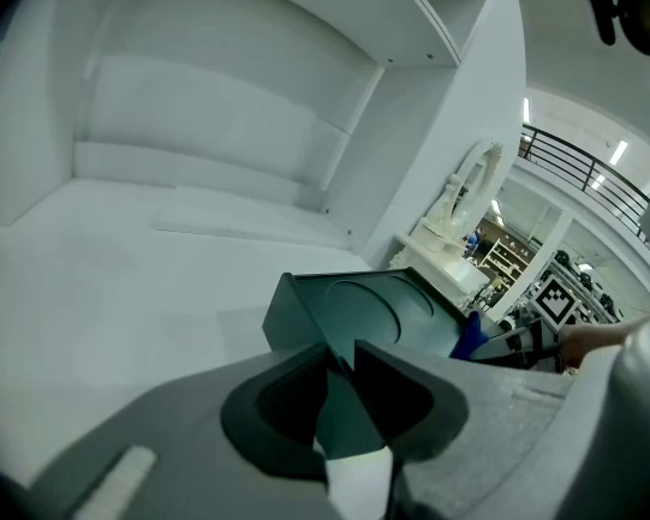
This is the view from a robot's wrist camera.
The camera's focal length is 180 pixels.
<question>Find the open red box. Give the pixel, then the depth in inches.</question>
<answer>This photo doesn't show any open red box.</answer>
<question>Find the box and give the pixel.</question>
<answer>(371, 311)</answer>
